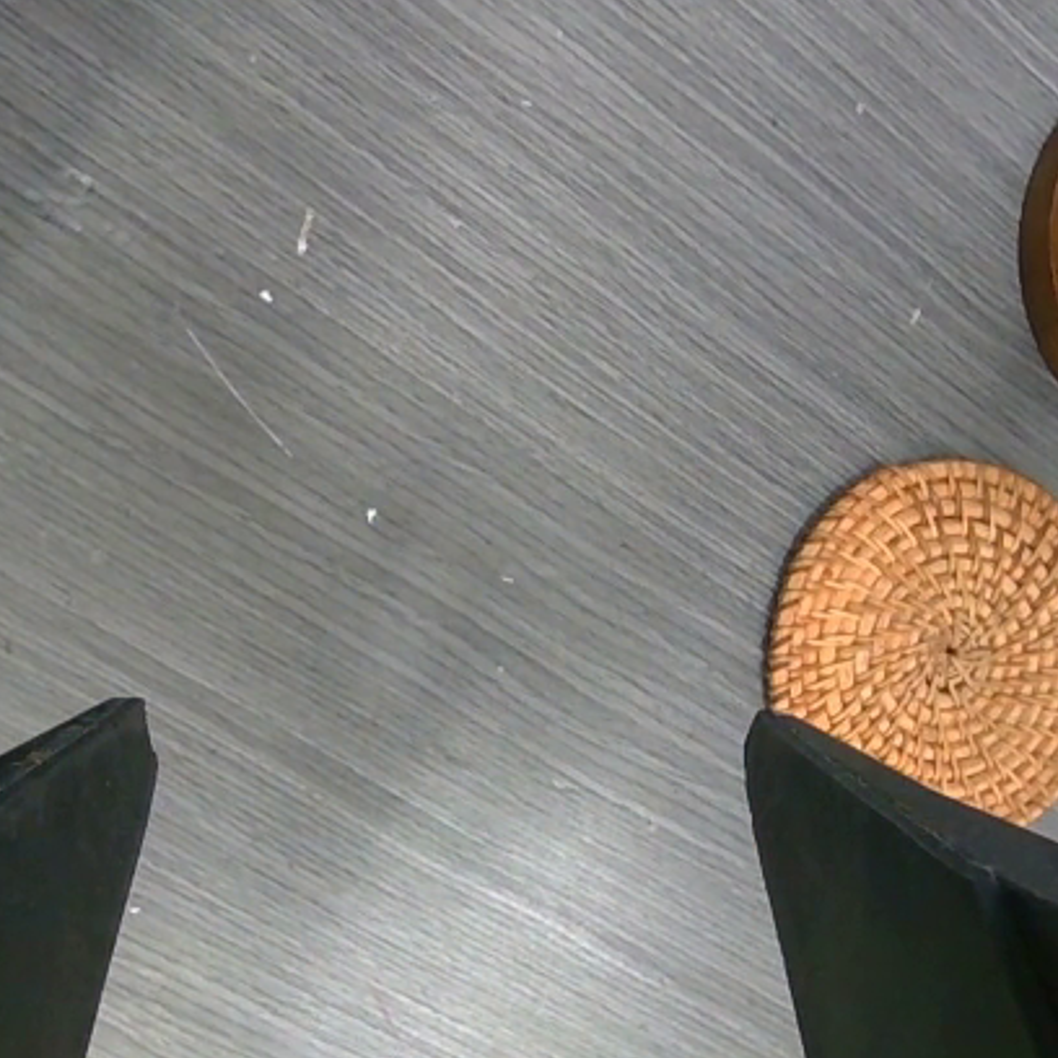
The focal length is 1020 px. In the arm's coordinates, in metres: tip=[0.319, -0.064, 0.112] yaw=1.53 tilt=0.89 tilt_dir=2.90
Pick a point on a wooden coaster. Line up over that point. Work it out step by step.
Wooden coaster: at (942, 641)
Where the gripper would land: (352, 677)
Offset right in the image ≈ 0.157 m
Offset up in the image ≈ 0.009 m
Image right, in the arm's axes = (cos(yaw), sin(yaw)) = (cos(1.53), sin(1.53)) = (0.041, 0.999)
Image up, in the arm's axes = (-sin(yaw), cos(yaw)) = (-0.999, 0.041)
Move = offset right · image right + offset up · image up = 0.157 · (0.041, 0.999) + 0.009 · (-0.999, 0.041) = (-0.003, 0.157) m
New position = tip + move = (0.319, -0.064) + (-0.003, 0.157) = (0.316, 0.093) m
Length of the move = √((-0.003)² + 0.157²) = 0.157 m
Already lined up (within 0.02 m)? 0.157 ≥ 0.02, so no
